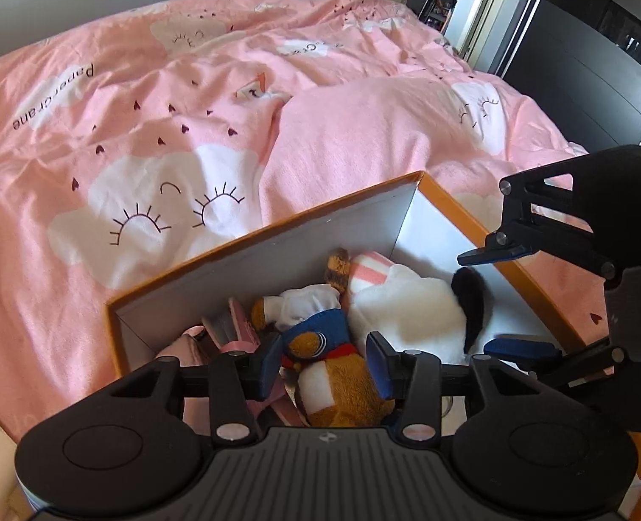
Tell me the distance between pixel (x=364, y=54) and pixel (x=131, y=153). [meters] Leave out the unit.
0.559
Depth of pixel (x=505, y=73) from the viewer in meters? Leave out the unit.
1.404
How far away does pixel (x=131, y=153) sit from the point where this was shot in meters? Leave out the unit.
0.273
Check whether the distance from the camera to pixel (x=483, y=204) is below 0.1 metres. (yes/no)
No.
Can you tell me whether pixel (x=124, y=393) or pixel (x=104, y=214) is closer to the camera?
pixel (x=124, y=393)
